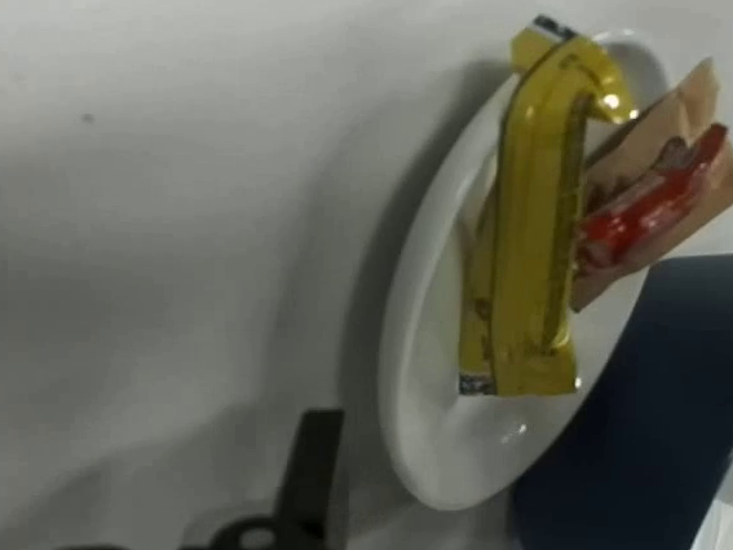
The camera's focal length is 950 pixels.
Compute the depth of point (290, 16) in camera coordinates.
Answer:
Approx. 15.7 cm
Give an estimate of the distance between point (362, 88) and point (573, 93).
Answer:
Approx. 3.9 cm
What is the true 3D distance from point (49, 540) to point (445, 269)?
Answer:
Approx. 9.3 cm
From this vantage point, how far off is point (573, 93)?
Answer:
Approx. 17.5 cm
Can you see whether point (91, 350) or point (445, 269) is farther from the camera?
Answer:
Point (445, 269)
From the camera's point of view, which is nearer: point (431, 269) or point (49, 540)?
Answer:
Point (49, 540)
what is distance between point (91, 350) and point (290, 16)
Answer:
Approx. 6.2 cm
